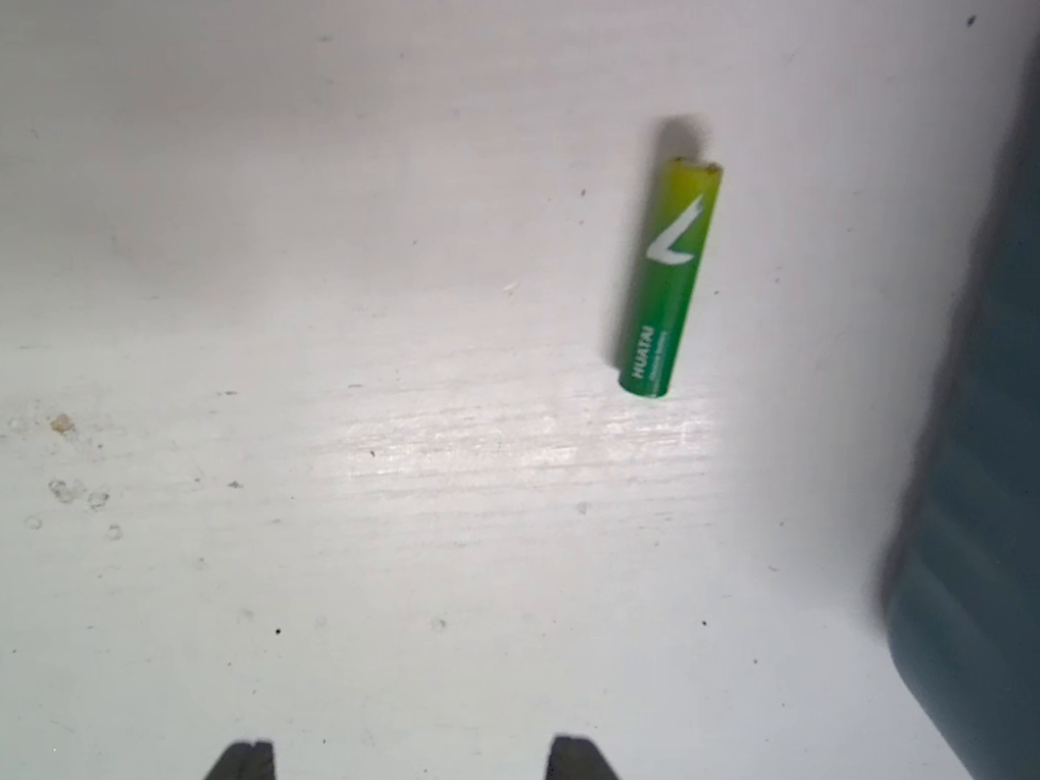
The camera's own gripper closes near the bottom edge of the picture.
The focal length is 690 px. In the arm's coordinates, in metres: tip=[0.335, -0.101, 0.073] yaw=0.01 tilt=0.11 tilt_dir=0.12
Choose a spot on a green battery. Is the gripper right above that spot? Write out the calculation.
Green battery: at (689, 182)
Where the gripper would land: (387, 495)
Error right in the image ≈ 0.054 m
Error up in the image ≈ 0.064 m
Image right, in the arm's axes = (cos(yaw), sin(yaw)) = (cos(0.01), sin(0.01)) = (1.000, 0.010)
Image up, in the arm's axes = (-sin(yaw), cos(yaw)) = (-0.010, 1.000)
Move = error right × image right + error up × image up = 0.054 × (1.000, 0.010) + 0.064 × (-0.010, 1.000) = (0.053, 0.065) m
Goal = tip + move = (0.335, -0.101) + (0.053, 0.065) = (0.388, -0.036) m
Distance to move = √(0.053² + 0.065²) = 0.084 m
Lined up (within 0.02 m)? 0.084 ≥ 0.02, so no
